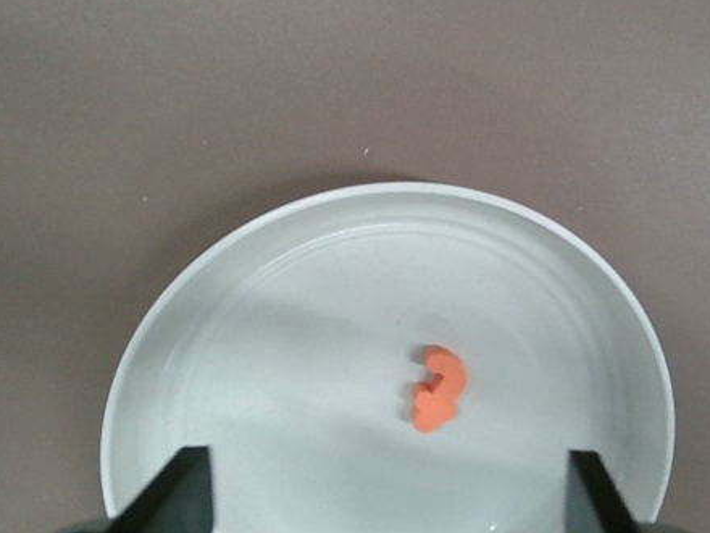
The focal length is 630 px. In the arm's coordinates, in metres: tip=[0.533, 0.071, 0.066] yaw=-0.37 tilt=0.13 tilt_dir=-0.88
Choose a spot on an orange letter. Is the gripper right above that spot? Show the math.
Orange letter: pixel (439, 390)
Going straight down, the gripper lands at: (384, 370)
Error right in the picture ≈ 0.020 m
Error up in the picture ≈ -0.007 m
Picture right, in the arm's axes = (cos(yaw), sin(yaw)) = (cos(-0.37), sin(-0.37)) = (0.932, -0.362)
Picture up, in the arm's axes = (-sin(yaw), cos(yaw)) = (0.362, 0.932)
Move = error right × picture right + error up × picture up = 0.020 × (0.932, -0.362) + (-0.007) × (0.362, 0.932) = (0.016, -0.014) m
Goal = tip + move = (0.533, 0.071) + (0.016, -0.014) = (0.549, 0.057) m
Length of the move = √(0.016² + (-0.014)²) = 0.021 m
Lined up (within 0.02 m)? 0.021 ≥ 0.02, so no
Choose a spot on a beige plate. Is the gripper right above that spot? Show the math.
Beige plate: pixel (239, 318)
Going straight down, the gripper lands at: (384, 370)
Error right in the picture ≈ -0.049 m
Error up in the picture ≈ 0.024 m
Picture right, in the arm's axes = (cos(yaw), sin(yaw)) = (cos(-0.37), sin(-0.37)) = (0.932, -0.362)
Picture up, in the arm's axes = (-sin(yaw), cos(yaw)) = (0.362, 0.932)
Move = error right × picture right + error up × picture up = -0.049 × (0.932, -0.362) + 0.024 × (0.362, 0.932) = (-0.037, 0.040) m
Goal = tip + move = (0.533, 0.071) + (-0.037, 0.040) = (0.496, 0.111) m
Length of the move = √((-0.037)² + 0.040²) = 0.054 m
Lined up (within 0.02 m)? 0.054 ≥ 0.02, so no
